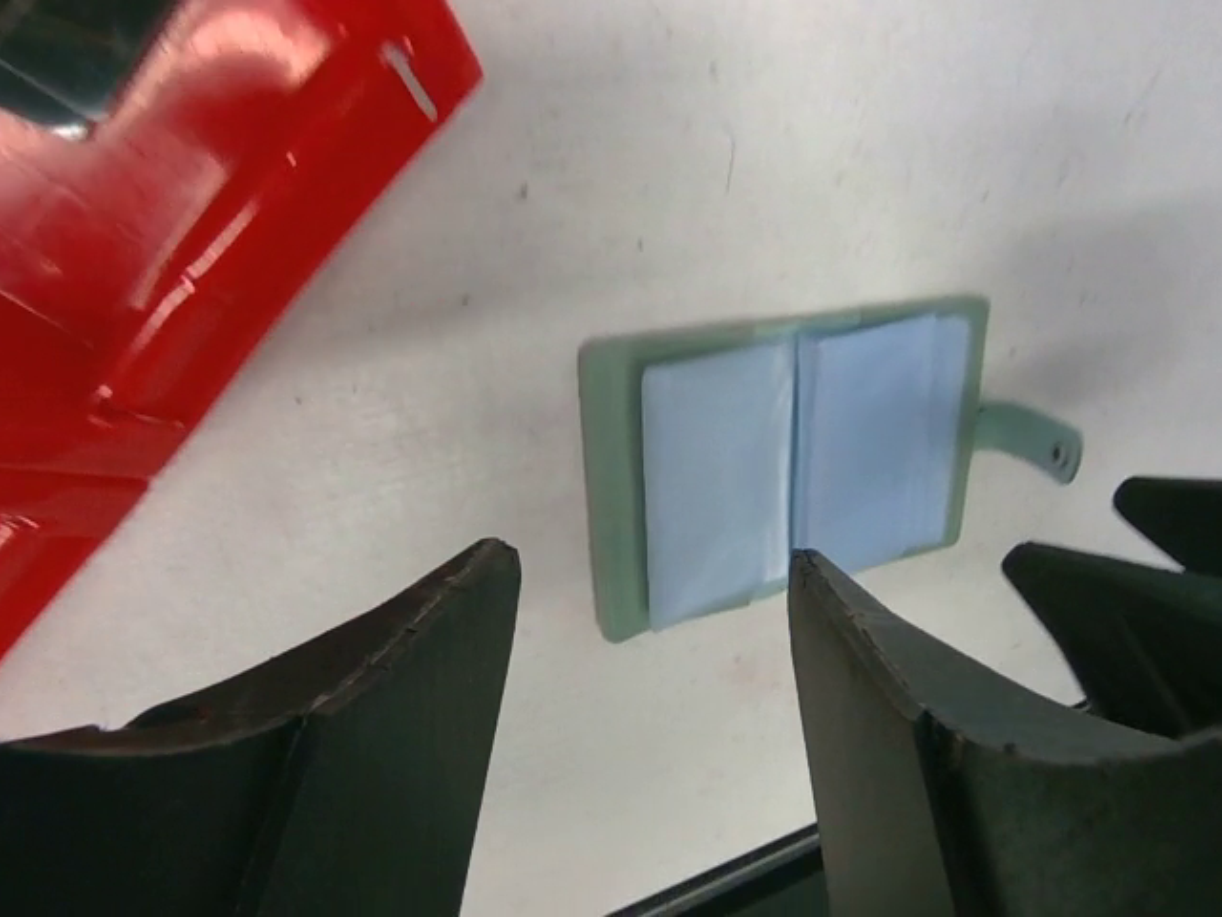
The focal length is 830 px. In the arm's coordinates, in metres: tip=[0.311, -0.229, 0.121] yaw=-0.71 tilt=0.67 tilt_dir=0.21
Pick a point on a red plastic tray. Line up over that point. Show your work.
Red plastic tray: pixel (94, 262)
Spot straight below the gripper: (497, 397)
Error right in the image ≈ -0.092 m
Error up in the image ≈ 0.046 m
Image right, in the arm's axes = (cos(yaw), sin(yaw)) = (cos(-0.71), sin(-0.71)) = (0.758, -0.652)
Image up, in the arm's axes = (-sin(yaw), cos(yaw)) = (0.652, 0.758)
Move = error right × image right + error up × image up = -0.092 × (0.758, -0.652) + 0.046 × (0.652, 0.758) = (-0.040, 0.095) m
Goal = tip + move = (0.311, -0.229) + (-0.040, 0.095) = (0.271, -0.134) m
Distance to move = √((-0.040)² + 0.095²) = 0.103 m
Lined up to begin with (within 0.02 m)? 0.103 ≥ 0.02, so no
